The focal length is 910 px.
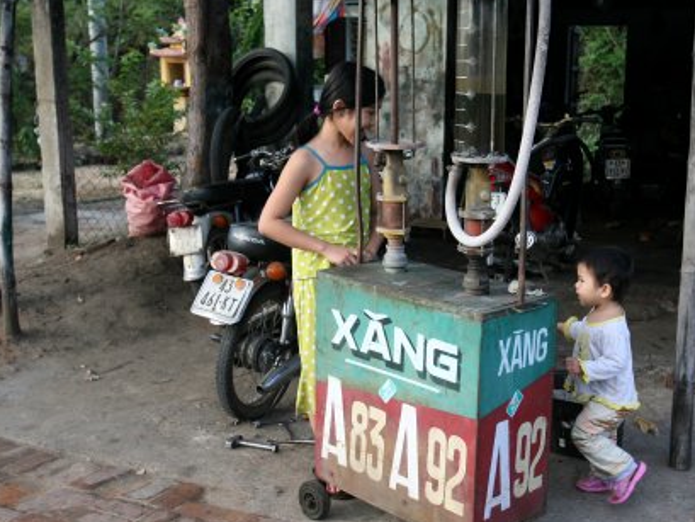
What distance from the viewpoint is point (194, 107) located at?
7690 mm

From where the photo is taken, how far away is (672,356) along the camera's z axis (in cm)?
562

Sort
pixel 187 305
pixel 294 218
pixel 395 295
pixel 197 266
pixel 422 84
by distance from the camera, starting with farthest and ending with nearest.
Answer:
pixel 422 84, pixel 187 305, pixel 197 266, pixel 294 218, pixel 395 295

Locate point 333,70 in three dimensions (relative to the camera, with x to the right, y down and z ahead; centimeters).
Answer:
(-5, -79, 378)

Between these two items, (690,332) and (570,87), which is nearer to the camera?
(690,332)

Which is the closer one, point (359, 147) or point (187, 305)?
point (359, 147)

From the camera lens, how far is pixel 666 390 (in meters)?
5.09

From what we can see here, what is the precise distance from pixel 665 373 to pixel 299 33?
15.3 feet

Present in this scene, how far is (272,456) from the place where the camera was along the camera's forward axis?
438cm

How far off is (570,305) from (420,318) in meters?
3.79

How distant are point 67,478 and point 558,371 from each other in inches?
90.1

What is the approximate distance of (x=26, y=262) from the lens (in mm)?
8199

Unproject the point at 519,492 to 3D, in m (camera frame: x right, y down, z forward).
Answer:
(0.63, 0.85, 3.30)

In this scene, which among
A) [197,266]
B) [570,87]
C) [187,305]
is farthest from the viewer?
[570,87]

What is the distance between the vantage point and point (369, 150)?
4061 mm

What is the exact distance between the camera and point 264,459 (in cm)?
434

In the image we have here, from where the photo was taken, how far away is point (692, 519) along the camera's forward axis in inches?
144

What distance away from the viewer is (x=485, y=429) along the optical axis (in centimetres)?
303

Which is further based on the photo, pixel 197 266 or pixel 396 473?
pixel 197 266

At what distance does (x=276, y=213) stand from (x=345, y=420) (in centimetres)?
91

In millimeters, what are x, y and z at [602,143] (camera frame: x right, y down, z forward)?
(2939, -1354, 10335)

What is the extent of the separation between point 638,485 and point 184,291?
4.00 meters

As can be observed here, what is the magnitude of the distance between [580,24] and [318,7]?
5.66 m
